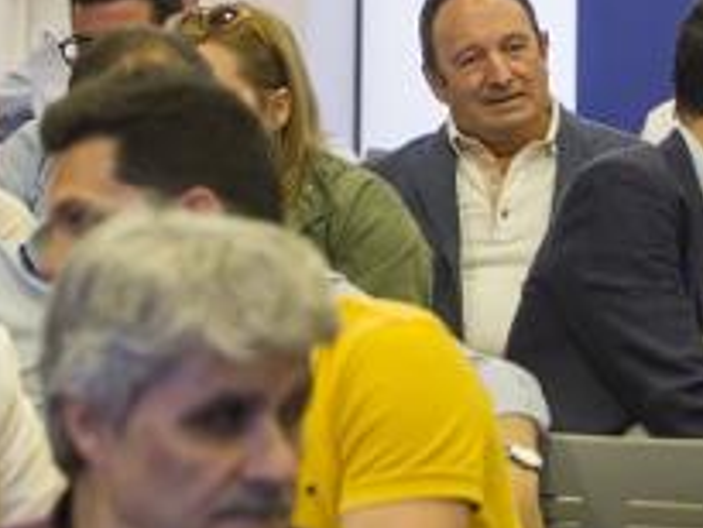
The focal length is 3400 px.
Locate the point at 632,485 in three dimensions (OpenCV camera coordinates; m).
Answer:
(0.37, 0.29, 4.48)

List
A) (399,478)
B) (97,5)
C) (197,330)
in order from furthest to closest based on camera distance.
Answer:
(97,5)
(399,478)
(197,330)

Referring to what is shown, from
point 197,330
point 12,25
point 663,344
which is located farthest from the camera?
point 12,25

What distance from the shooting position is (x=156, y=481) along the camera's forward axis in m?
2.53

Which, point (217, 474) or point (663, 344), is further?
point (663, 344)

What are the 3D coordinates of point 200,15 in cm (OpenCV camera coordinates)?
(-24, -40, 545)

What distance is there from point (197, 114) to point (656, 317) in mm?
1943

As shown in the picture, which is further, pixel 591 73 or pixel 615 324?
pixel 591 73

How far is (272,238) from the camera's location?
255cm

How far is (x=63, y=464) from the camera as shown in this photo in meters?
2.64

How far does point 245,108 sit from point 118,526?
2.63ft

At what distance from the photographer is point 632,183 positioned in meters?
5.10

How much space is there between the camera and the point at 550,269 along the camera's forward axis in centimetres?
516

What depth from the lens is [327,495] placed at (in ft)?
10.6

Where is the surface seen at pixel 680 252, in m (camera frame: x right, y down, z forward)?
(0.50, -0.02, 5.14)

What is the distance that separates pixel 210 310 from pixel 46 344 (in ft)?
0.60

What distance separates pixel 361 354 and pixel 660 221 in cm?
195

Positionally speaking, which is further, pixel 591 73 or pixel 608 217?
pixel 591 73

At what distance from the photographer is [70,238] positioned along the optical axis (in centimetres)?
323

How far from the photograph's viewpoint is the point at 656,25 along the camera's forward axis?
10.1 metres

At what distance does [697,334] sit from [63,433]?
2.62 metres

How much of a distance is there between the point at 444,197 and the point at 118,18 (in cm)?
99

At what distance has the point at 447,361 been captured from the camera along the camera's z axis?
3.23 m
